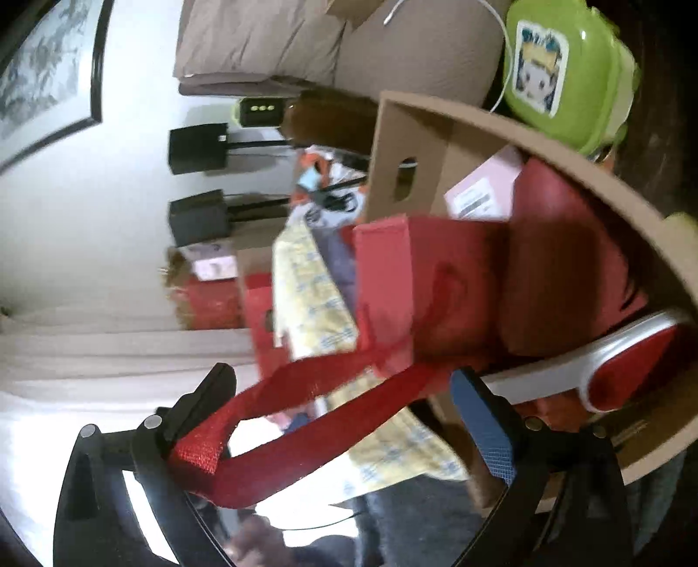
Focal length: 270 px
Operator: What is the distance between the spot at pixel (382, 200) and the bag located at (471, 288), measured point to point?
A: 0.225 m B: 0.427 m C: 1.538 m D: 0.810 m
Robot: A
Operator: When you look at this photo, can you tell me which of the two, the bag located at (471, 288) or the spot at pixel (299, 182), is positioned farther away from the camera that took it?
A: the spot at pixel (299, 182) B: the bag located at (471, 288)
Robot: A
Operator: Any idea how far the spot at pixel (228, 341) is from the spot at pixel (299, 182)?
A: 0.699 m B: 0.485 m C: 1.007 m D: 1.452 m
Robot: A
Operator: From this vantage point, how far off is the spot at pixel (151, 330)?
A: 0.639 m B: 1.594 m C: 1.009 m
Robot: C
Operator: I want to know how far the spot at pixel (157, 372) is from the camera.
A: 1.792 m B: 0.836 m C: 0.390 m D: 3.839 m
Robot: B
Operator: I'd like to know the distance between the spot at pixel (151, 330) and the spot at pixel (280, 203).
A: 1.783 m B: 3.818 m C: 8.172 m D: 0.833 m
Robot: D
